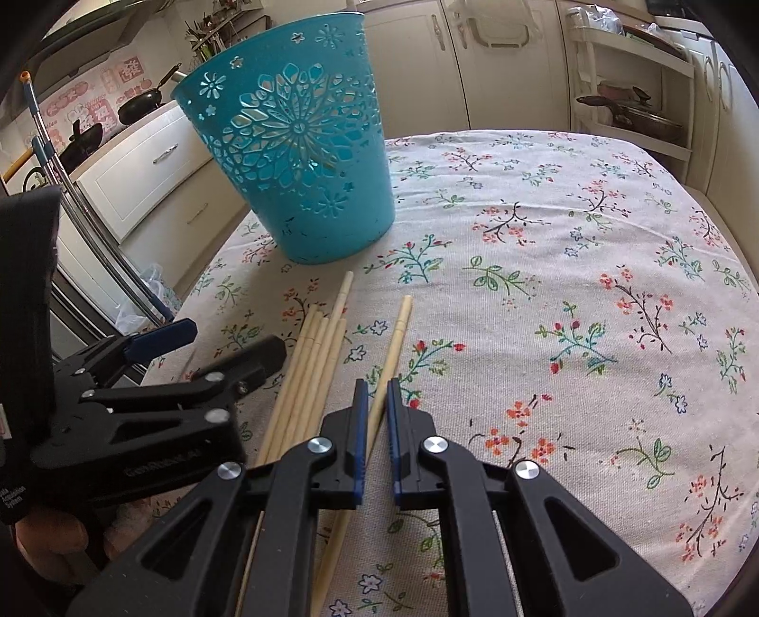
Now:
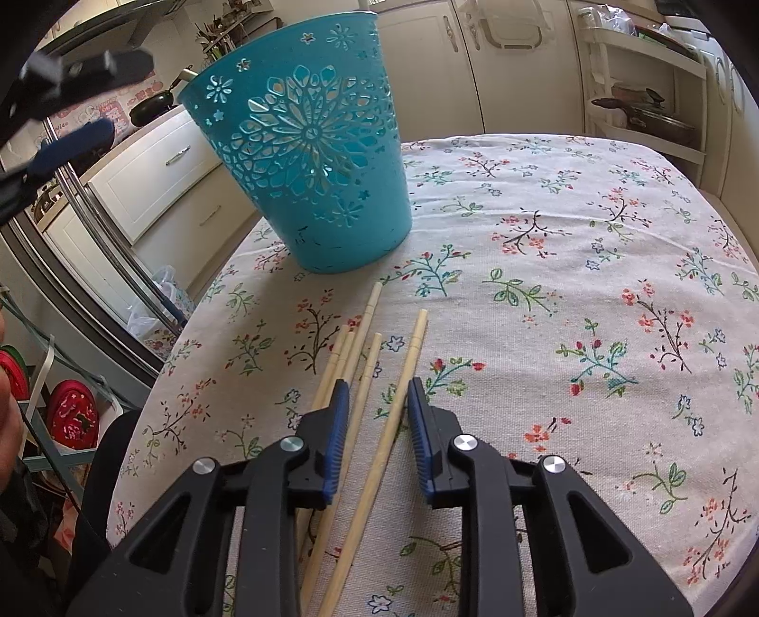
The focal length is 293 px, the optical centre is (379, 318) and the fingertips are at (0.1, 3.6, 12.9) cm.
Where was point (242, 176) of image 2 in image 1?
[232, 169]
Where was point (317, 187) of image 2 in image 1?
[304, 179]
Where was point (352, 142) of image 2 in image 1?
[338, 136]
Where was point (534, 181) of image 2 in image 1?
[515, 174]
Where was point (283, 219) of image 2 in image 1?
[271, 211]
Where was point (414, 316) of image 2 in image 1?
[397, 301]
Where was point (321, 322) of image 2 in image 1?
[307, 310]
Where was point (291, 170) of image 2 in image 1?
[279, 163]
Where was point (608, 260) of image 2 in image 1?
[587, 247]
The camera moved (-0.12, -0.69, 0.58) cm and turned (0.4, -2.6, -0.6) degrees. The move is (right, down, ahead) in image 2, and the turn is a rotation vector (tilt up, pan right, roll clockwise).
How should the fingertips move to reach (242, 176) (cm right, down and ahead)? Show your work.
Same point in image 1: (232, 169)
Lens distortion: too large to triangulate
Depth by eye ~ 14.3 cm
Right of the camera ~ -8.0 cm
Down from the camera ~ -8.3 cm
Offset = (right, down, depth) - fingertips = (-8.0, -8.3, 14.3) - (0.1, 3.6, 12.9) = (-8.1, -11.9, 1.4) cm
If I closed now, would that point be between the fingertips? no
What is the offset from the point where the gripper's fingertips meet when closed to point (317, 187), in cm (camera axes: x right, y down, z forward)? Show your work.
Same point in image 1: (304, 179)
Lens distortion: too large to triangulate
Depth by eye ~ 14.7 cm
Right of the camera ~ -3.4 cm
Down from the camera ~ -7.2 cm
Offset = (right, down, depth) - fingertips = (-3.4, -7.2, 14.7) - (0.1, 3.6, 12.9) = (-3.5, -10.8, 1.8) cm
If I closed now, would that point be between the fingertips? no
